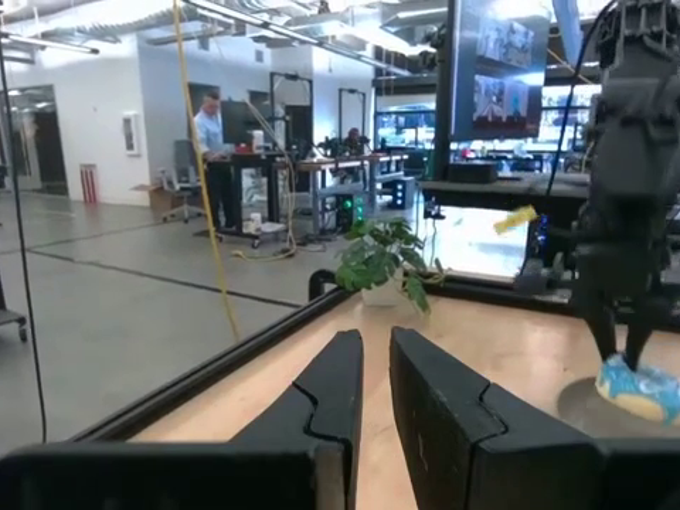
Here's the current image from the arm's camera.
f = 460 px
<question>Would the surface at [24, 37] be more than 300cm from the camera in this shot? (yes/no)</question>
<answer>Yes.</answer>
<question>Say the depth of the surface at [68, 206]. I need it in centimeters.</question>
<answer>505cm.</answer>
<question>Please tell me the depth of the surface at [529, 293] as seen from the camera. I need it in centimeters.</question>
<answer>45cm.</answer>
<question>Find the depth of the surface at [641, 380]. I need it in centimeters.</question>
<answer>39cm.</answer>
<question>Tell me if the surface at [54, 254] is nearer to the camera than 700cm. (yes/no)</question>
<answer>Yes.</answer>
